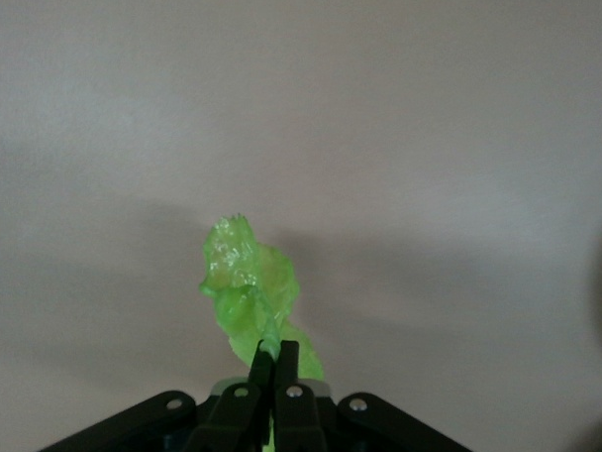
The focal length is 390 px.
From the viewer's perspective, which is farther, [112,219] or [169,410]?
[112,219]

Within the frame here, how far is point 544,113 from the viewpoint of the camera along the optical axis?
0.910 ft

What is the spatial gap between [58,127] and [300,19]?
0.174m

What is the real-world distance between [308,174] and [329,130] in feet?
0.110

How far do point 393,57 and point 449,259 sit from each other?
0.486 ft

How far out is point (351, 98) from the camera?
0.264 metres

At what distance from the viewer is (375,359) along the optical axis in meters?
0.285

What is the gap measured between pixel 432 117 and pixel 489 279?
5.01 inches

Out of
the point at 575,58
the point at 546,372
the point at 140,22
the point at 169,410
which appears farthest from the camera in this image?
the point at 546,372

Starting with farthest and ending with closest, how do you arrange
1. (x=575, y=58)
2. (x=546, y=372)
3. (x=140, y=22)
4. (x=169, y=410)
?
(x=546, y=372) → (x=575, y=58) → (x=140, y=22) → (x=169, y=410)

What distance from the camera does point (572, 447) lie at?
0.308m

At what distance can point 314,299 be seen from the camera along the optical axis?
0.276 m

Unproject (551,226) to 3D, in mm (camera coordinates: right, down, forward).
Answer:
(188, 0, 286)

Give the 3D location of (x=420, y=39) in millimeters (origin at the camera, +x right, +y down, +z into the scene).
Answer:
(82, -128, 264)

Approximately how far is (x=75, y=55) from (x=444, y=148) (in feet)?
0.834

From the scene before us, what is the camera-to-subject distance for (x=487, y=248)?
0.284 m

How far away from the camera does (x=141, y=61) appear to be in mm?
250

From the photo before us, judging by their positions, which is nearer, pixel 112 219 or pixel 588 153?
pixel 112 219

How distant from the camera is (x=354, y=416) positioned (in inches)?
4.15

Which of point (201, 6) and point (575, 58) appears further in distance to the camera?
point (575, 58)

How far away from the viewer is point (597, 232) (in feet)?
0.952

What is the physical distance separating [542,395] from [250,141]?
299 millimetres

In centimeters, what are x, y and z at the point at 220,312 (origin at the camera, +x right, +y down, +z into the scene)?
(-3.5, 3.8, 16.7)
